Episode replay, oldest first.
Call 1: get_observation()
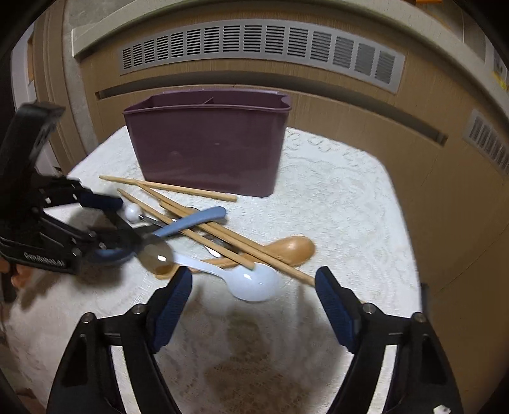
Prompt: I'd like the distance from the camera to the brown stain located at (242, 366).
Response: 11.1 cm

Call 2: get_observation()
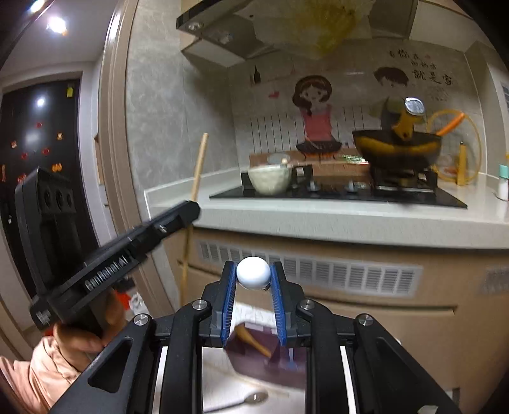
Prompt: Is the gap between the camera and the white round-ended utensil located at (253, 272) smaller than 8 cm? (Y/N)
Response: N

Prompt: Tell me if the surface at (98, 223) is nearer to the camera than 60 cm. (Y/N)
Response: N

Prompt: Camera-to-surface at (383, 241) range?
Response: 28.3 cm

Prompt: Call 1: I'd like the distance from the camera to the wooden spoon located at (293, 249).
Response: 16.9 cm

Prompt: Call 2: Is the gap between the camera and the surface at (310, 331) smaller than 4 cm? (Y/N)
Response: N

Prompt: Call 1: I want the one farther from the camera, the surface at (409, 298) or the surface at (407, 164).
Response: the surface at (407, 164)

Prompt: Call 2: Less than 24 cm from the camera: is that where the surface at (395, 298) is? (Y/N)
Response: N

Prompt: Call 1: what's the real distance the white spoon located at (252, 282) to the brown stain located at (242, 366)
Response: 7.1 cm

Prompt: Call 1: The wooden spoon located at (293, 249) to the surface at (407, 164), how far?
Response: 33.8 cm

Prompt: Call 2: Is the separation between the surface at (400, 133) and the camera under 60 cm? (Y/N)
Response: Y

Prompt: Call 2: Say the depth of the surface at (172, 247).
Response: 65.6 cm

